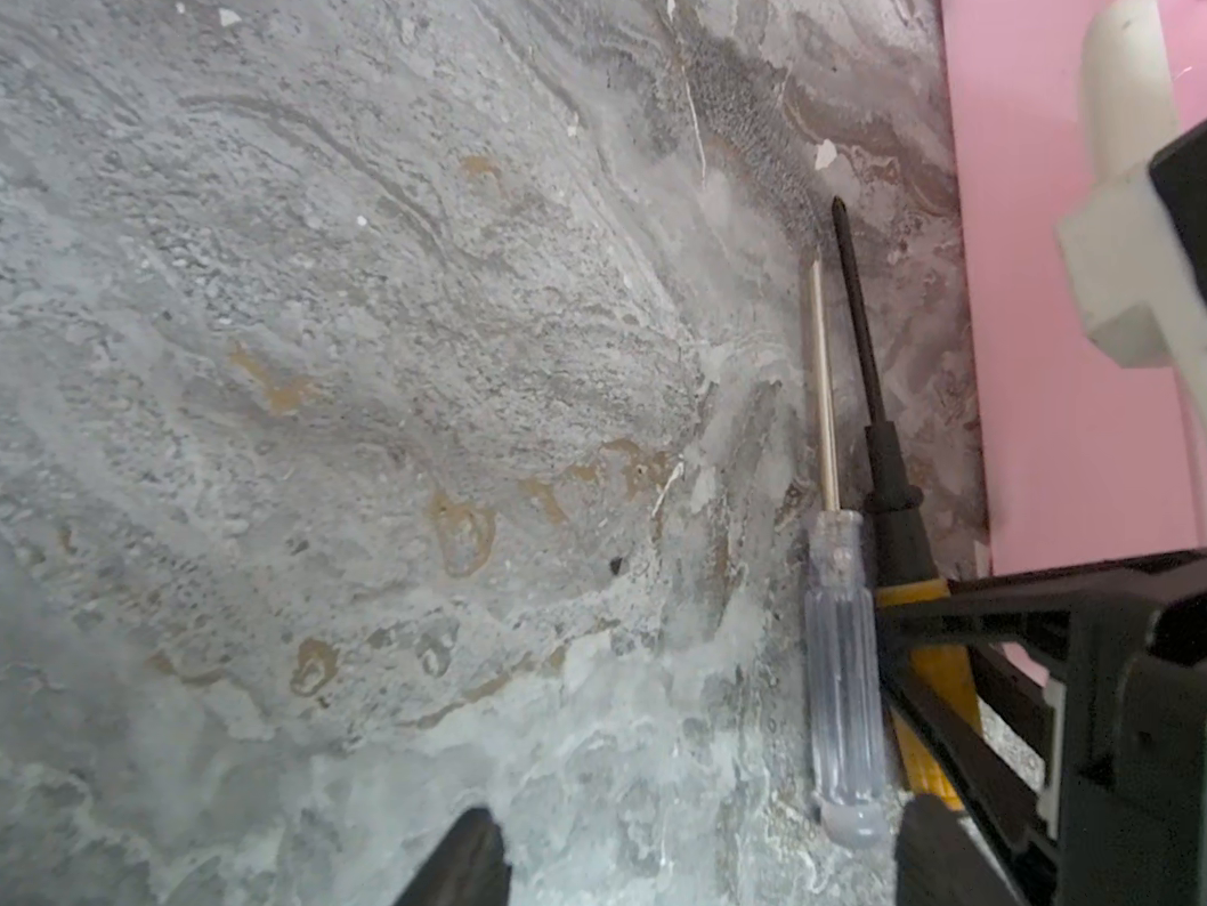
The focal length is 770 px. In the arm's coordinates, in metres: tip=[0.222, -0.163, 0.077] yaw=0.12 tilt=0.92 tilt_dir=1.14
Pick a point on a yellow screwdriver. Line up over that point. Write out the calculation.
Yellow screwdriver: pixel (882, 458)
Going straight down, the gripper lands at: (489, 777)
Offset right in the picture ≈ 0.105 m
Offset up in the picture ≈ 0.070 m
Picture right, in the arm's axes = (cos(yaw), sin(yaw)) = (cos(0.12), sin(0.12)) = (0.993, 0.120)
Picture up, in the arm's axes = (-sin(yaw), cos(yaw)) = (-0.120, 0.993)
Move = offset right · picture right + offset up · picture up = 0.105 · (0.993, 0.120) + 0.070 · (-0.120, 0.993) = (0.096, 0.082) m
Goal = tip + move = (0.222, -0.163) + (0.096, 0.082) = (0.318, -0.081) m
Length of the move = √(0.096² + 0.082²) = 0.126 m
Already lined up (within 0.02 m)? 0.126 ≥ 0.02, so no
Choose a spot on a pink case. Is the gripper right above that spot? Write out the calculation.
Pink case: pixel (1050, 175)
Going straight down, the gripper lands at: (489, 777)
Offset right in the picture ≈ 0.151 m
Offset up in the picture ≈ 0.153 m
Picture right, in the arm's axes = (cos(yaw), sin(yaw)) = (cos(0.12), sin(0.12)) = (0.993, 0.120)
Picture up, in the arm's axes = (-sin(yaw), cos(yaw)) = (-0.120, 0.993)
Move = offset right · picture right + offset up · picture up = 0.151 · (0.993, 0.120) + 0.153 · (-0.120, 0.993) = (0.132, 0.170) m
Goal = tip + move = (0.222, -0.163) + (0.132, 0.170) = (0.354, 0.007) m
Length of the move = √(0.132² + 0.170²) = 0.215 m
Lined up (within 0.02 m)? 0.215 ≥ 0.02, so no
